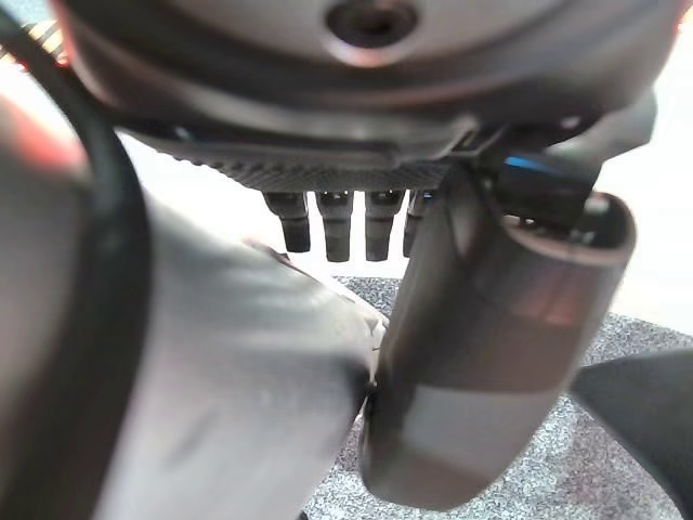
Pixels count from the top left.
Can you tell me which is farther away, the spot at pixel x=221, y=245 or the spot at pixel x=483, y=74? the spot at pixel x=221, y=245
The spot at pixel x=475, y=472 is how far from the camera? Measure in metres. 0.097m
From the camera, how far is the spot at pixel x=471, y=251? Measure in metres. 0.068m
Is the spot at pixel x=471, y=368 more in the foreground than the spot at pixel x=29, y=361? no
